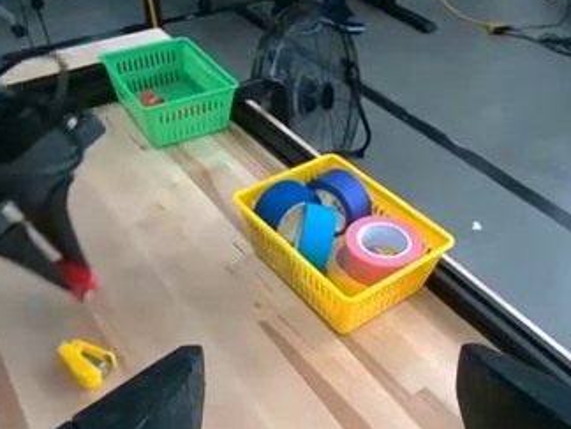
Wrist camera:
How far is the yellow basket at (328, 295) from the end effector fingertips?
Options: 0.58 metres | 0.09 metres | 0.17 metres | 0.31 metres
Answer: 0.31 metres
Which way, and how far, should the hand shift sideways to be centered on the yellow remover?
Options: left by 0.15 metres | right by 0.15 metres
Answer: left by 0.15 metres
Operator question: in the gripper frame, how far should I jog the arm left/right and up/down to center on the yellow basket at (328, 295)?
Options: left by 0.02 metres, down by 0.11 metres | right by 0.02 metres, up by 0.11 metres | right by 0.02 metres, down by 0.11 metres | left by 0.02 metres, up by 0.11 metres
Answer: right by 0.02 metres, down by 0.11 metres
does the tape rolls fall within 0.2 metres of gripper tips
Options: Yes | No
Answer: No
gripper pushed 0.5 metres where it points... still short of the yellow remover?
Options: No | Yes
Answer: No
